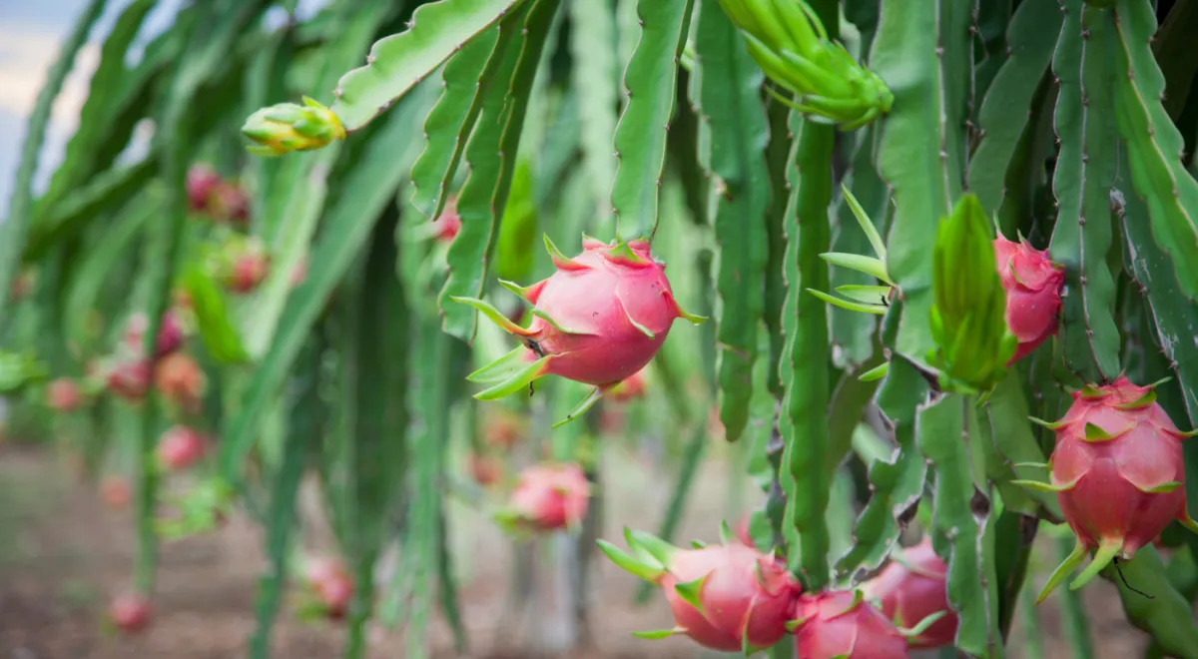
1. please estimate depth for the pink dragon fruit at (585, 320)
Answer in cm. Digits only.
89.8
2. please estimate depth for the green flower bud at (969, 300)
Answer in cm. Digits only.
80.2
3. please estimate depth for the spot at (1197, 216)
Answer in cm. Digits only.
92.5
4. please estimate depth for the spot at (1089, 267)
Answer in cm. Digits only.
96.9
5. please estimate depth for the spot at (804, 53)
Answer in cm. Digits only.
91.2
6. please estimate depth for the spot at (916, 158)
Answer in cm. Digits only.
91.0
